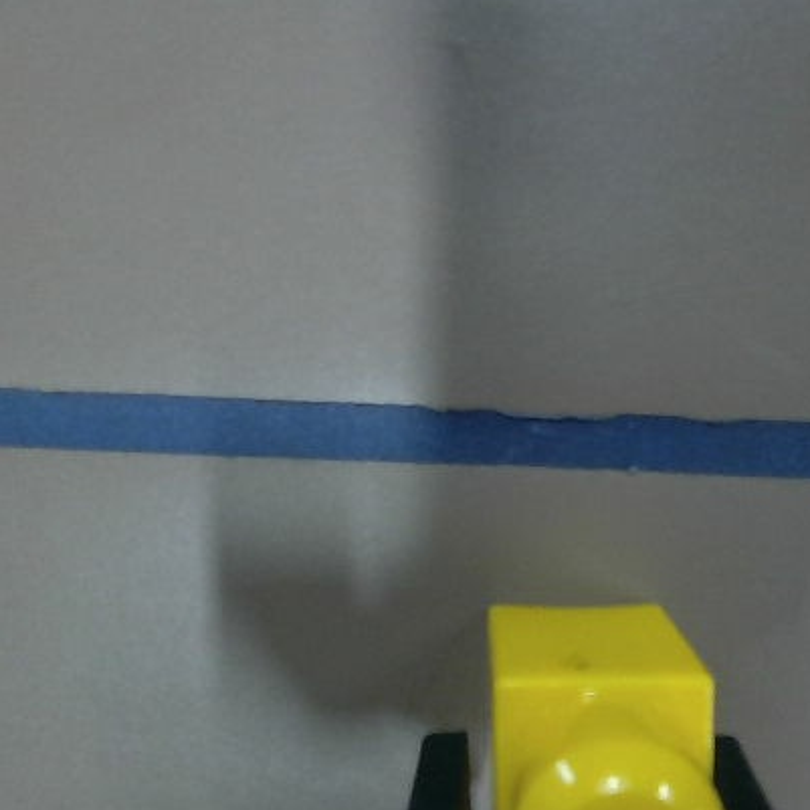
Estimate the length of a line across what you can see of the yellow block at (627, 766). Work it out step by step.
Real size ≈ 3.1 cm
Edge pixels: (496, 769), (712, 765)
Apparent size = √((712 − 496)² + (769 − 765)²) = 216 px
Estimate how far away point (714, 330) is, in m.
0.16
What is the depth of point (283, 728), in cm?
16.7
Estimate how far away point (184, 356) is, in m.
0.16
